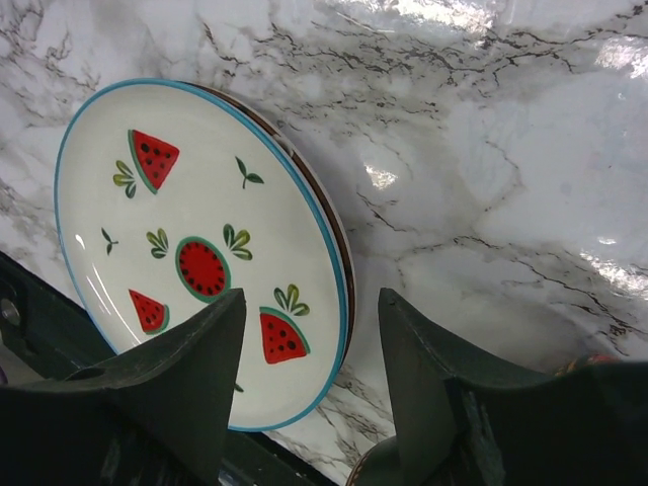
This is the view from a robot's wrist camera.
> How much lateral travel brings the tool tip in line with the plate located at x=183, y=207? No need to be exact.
3 in to the left.
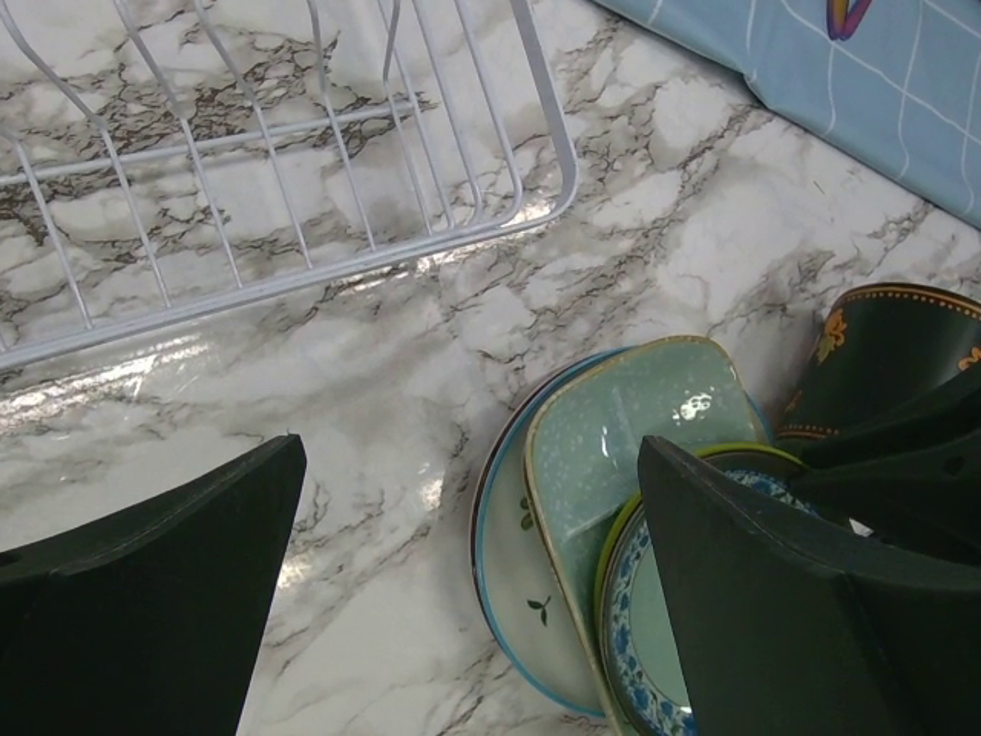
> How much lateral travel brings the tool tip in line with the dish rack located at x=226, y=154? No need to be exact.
5 in to the left.
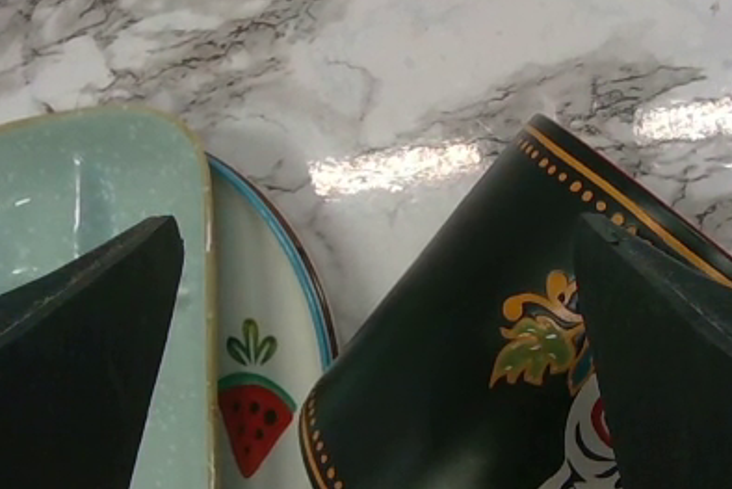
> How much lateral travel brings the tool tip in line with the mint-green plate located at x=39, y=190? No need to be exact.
6 in to the left.
